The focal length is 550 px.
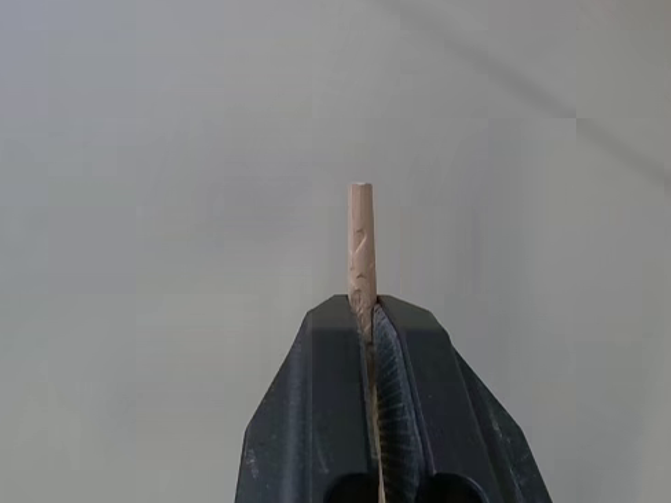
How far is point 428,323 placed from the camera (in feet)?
0.265

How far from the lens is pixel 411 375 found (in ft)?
0.233

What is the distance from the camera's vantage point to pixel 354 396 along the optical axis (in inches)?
2.61

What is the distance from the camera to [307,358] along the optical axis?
0.236 ft

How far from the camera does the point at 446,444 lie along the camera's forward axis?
6.3cm

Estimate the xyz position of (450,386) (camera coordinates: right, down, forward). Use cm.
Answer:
(1.5, 1.8, 7.0)

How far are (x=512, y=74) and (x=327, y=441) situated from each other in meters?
0.145

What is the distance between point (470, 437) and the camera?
65mm

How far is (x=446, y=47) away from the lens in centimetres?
16.8

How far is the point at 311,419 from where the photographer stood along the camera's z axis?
0.064 m

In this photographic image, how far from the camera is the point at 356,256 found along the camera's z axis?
10.0 cm

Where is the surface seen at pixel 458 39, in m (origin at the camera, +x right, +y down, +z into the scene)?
(0.037, -0.065, 0.170)

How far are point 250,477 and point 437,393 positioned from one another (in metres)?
0.025

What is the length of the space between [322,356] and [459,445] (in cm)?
2.0

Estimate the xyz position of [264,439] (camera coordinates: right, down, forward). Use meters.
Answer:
(-0.009, 0.023, 0.064)
